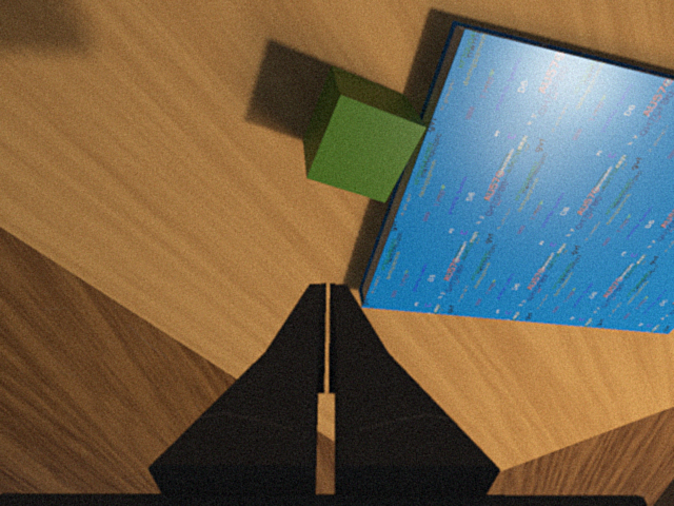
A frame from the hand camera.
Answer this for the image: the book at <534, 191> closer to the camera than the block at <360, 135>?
no
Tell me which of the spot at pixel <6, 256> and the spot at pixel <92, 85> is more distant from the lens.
the spot at pixel <6, 256>
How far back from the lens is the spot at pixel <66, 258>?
0.253 metres
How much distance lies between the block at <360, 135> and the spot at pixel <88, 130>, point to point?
0.130 metres
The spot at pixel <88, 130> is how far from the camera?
0.208 metres
